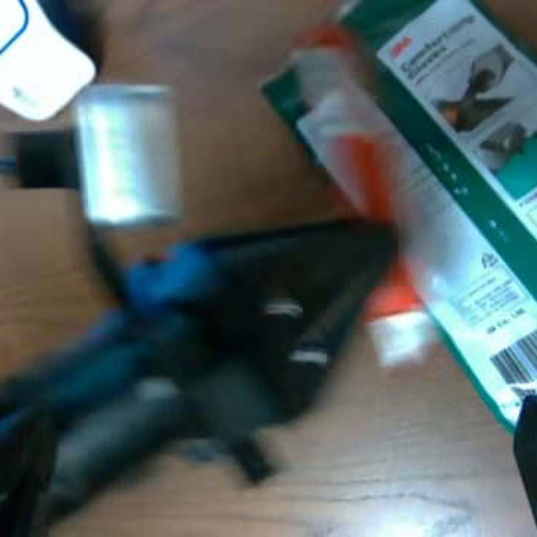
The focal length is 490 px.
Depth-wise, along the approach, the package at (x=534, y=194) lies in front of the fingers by 186 mm.
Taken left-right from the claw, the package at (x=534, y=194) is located 142 mm to the right.
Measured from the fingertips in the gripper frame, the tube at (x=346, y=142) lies 46 mm to the right, 13 mm up and 253 mm forward.
